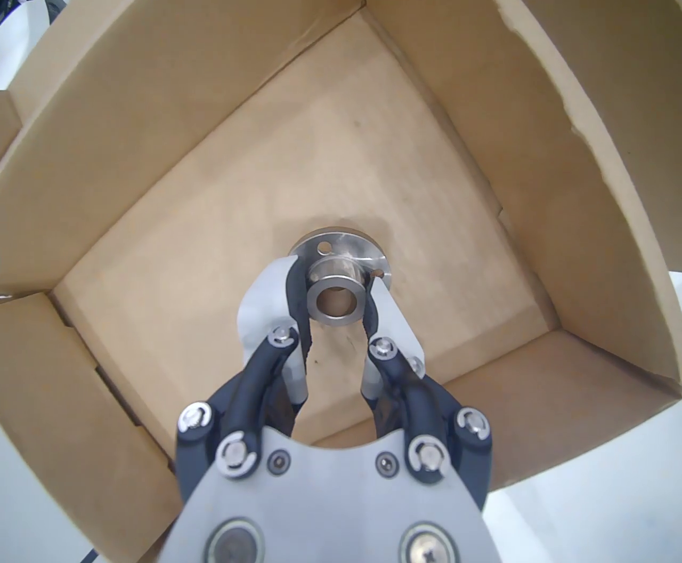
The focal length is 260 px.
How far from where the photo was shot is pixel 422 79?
0.392 feet

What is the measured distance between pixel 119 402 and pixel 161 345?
0.069m

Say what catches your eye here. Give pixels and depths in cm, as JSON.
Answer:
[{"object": "flanged metal bushing", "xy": [342, 249], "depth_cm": 12.0}]

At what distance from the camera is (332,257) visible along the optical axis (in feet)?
0.394

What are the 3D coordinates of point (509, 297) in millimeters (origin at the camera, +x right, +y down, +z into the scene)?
(97, 7, 137)

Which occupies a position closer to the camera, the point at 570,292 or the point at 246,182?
the point at 570,292

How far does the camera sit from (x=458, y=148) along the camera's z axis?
4.92 inches

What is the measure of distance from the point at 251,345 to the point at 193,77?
0.129 meters

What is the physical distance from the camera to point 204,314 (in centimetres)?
16.9

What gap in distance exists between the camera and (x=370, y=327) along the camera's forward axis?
0.350ft

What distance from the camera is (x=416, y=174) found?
0.431 feet

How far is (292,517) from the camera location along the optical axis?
0.050 m

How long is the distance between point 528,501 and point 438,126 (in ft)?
0.812

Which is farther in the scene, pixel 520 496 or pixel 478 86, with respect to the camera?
pixel 520 496

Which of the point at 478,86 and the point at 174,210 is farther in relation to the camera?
the point at 174,210

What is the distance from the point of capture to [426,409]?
0.227 ft

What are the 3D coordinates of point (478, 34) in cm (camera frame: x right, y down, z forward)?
(4.8, -8.2, 7.6)

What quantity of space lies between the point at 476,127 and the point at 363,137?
0.054 meters
